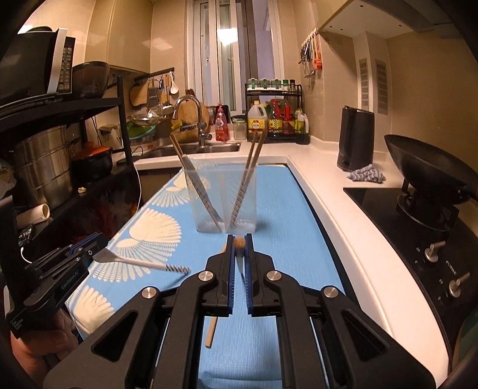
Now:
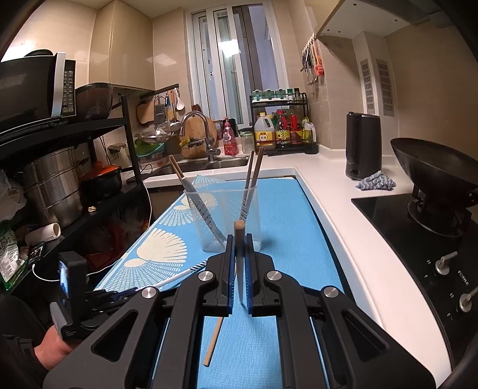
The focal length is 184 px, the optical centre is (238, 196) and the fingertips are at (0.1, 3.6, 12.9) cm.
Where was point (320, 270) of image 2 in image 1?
[313, 251]
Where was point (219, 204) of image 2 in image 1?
[215, 186]
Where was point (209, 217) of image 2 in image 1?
[206, 197]
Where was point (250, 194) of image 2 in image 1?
[250, 175]
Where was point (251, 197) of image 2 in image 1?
[250, 179]
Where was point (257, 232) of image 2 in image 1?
[253, 214]
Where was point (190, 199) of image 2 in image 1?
[188, 178]
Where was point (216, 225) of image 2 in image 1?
[212, 205]
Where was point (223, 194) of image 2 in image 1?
[223, 174]
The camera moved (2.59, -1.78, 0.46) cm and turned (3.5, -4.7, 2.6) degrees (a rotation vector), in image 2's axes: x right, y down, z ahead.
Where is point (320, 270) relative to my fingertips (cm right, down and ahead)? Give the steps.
Same point in image 1: (313, 251)
Lens distortion: too large to triangulate
Estimated depth ≈ 31.2 cm
Right of the camera ≈ 15.8 cm
Down from the camera ≈ 14.4 cm
Offset = (right, down, depth) − fingertips = (15.8, 14.4, 31.2) − (0.1, 3.6, 12.9) = (15.7, 10.8, 18.3) cm
Is that point where the fingertips would close? no
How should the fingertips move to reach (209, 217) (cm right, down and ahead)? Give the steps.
Same point in image 1: (206, 197)
Lens distortion: small
Corrected for the turn = (206, 197) rotated by (-3.5, 4.7, -2.6) degrees = (222, 209)
Disparity in x = 222 − 209 = 13 px
Pixels from centre = 222 − 238 = -16 px
Depth = (focal length × move right − pixels from centre × move ahead) / disparity = (184 × 2.59 − (-16) × 0.46) / 13 = (476.56 − (-7.36)) / 13 = 483.92 / 13 = 37.2 cm
Right of the camera ≈ -6.0 cm
Down from the camera ≈ 4.4 cm
Offset = (right, down, depth) − fingertips = (-6.0, 4.4, 37.2) − (0.1, 3.6, 12.9) = (-6.1, 0.8, 24.3) cm
Is that point where the fingertips would close? no
